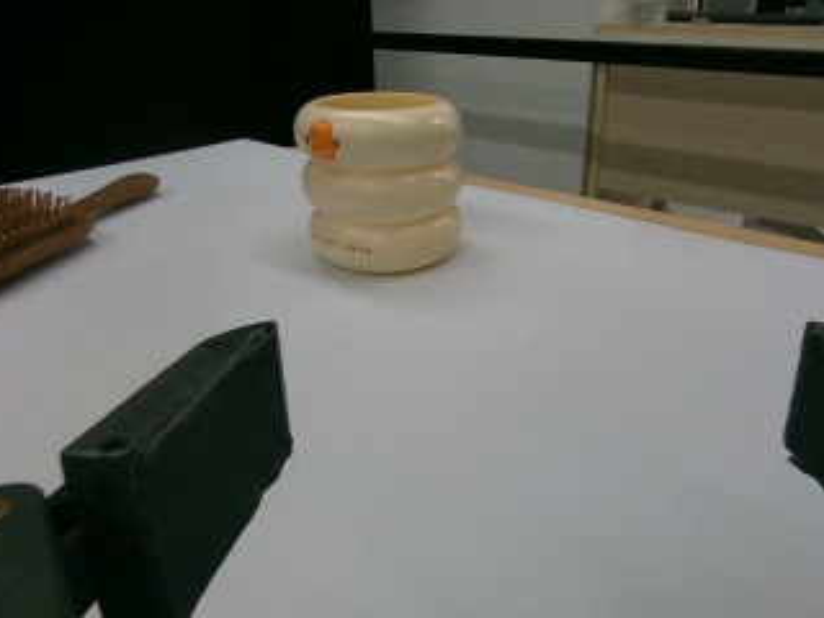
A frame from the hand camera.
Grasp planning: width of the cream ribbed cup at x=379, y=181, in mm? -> The span of the cream ribbed cup at x=379, y=181 from edge to edge is 96 mm.
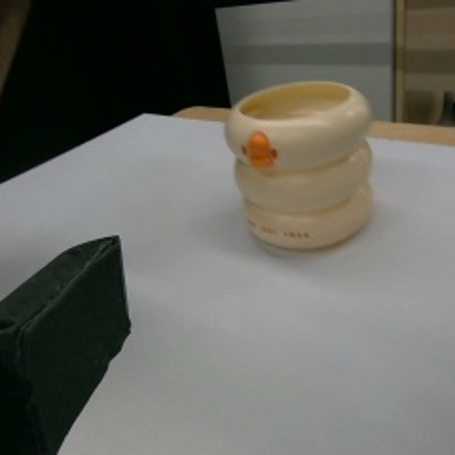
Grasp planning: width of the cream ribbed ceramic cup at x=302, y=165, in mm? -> The span of the cream ribbed ceramic cup at x=302, y=165 from edge to edge is 95 mm.
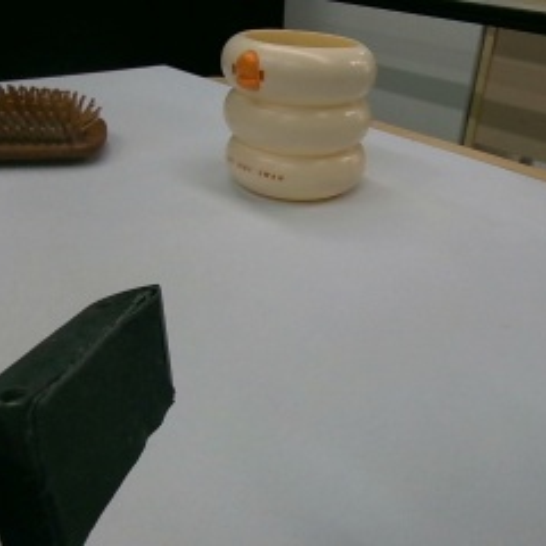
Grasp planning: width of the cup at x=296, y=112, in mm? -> The span of the cup at x=296, y=112 from edge to edge is 97 mm.
